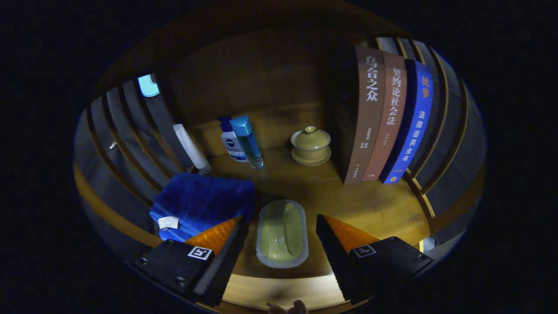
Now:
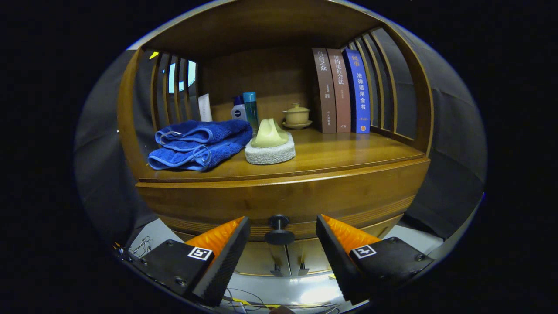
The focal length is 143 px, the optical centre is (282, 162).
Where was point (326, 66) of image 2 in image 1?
[378, 92]
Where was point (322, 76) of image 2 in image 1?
[366, 110]
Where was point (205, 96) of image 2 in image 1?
[180, 125]
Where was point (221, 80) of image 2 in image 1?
[196, 89]
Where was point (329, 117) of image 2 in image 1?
[357, 169]
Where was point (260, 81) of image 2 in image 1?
[256, 85]
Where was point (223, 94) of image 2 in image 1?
[204, 109]
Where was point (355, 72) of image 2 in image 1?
[419, 109]
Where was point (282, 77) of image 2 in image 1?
[287, 77]
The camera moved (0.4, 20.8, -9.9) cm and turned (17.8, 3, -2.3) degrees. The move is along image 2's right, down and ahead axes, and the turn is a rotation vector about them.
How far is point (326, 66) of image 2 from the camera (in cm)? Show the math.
In image 1: (378, 92)
Lens distortion: too large to triangulate
Depth ≈ 24.5 cm
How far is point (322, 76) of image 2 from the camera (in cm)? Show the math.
In image 1: (366, 110)
Lens distortion: too large to triangulate
Depth ≈ 26.0 cm
